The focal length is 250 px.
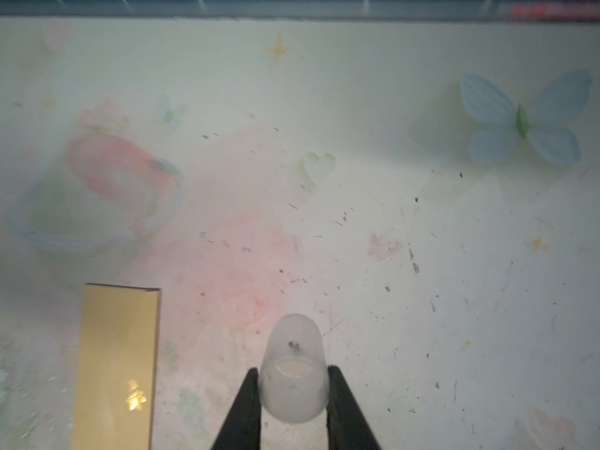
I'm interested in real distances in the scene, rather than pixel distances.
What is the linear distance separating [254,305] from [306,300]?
5.7cm

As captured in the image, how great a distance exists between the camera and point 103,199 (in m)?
0.317

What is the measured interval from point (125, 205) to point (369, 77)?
319 mm

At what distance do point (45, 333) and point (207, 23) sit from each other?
423 mm

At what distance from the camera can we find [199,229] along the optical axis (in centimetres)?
29.0

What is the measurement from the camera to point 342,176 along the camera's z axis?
0.269m

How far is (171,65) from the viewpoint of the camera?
0.320m

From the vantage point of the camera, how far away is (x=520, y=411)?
22.2 centimetres

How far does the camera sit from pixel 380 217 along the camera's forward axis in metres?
0.258

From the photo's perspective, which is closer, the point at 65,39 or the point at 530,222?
the point at 530,222

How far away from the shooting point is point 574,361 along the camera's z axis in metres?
0.220

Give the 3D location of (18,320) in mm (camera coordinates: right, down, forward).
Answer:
(-379, 119, 320)

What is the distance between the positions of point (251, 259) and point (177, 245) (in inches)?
3.68

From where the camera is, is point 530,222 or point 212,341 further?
point 212,341

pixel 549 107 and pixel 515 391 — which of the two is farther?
pixel 549 107

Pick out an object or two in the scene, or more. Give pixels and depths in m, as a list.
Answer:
- cap [292, 366]: 0.081 m
- envelope [117, 366]: 0.287 m

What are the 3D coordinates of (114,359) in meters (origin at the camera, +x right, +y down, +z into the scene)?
(-0.223, 0.151, 0.288)

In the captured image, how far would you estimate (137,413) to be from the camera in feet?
0.908
